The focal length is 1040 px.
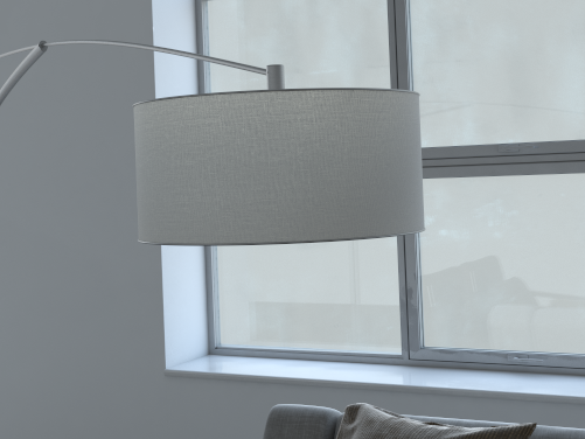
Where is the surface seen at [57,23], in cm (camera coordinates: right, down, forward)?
(-100, -83, 436)

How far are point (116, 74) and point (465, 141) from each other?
13.6 m

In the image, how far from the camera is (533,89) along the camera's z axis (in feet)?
59.5

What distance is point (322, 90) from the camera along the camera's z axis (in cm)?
136

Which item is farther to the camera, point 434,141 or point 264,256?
point 434,141

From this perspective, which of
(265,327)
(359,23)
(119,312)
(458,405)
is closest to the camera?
(458,405)

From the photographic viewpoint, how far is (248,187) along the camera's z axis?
4.45 feet

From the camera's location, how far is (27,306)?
14.8ft

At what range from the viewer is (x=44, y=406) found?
450 cm

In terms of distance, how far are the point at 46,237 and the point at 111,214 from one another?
14.4 inches

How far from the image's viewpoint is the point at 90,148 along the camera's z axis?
431 centimetres

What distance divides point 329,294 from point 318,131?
15.0 metres

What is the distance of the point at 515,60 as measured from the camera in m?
17.8

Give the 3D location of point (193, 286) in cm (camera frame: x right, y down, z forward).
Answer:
(-42, 28, 438)

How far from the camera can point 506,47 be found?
18.0 metres

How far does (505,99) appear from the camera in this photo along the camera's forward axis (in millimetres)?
18065

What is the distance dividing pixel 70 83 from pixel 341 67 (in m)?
12.6

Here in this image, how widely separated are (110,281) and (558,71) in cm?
1560

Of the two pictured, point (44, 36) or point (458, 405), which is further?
point (44, 36)

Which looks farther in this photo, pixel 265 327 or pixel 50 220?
pixel 265 327

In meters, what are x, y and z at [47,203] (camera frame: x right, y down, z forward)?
(-1.05, -0.07, 4.44)

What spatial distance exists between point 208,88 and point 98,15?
7.24 m

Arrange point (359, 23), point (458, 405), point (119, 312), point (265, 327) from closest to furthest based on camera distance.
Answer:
1. point (458, 405)
2. point (119, 312)
3. point (265, 327)
4. point (359, 23)
